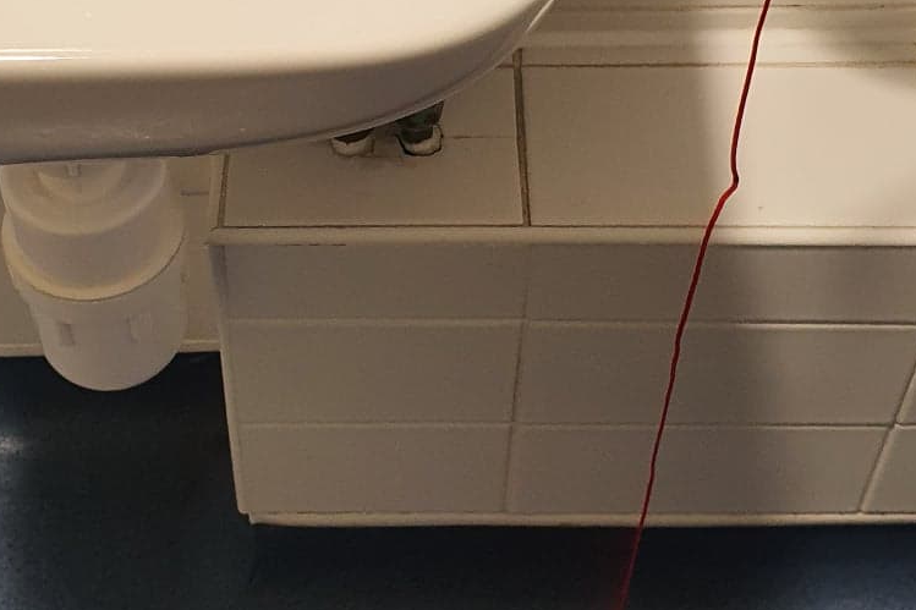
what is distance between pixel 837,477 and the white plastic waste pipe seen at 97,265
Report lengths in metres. Looks like 0.425 meters.
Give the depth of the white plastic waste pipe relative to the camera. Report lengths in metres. I'd estimate 0.956 meters.
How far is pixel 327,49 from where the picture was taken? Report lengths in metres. Maybe 0.673 meters.
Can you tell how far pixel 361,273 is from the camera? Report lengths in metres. Close to 1.044 meters.
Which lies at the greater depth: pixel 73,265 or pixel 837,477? Pixel 837,477 is further away.
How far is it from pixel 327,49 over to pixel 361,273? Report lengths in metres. Around 0.383 meters.
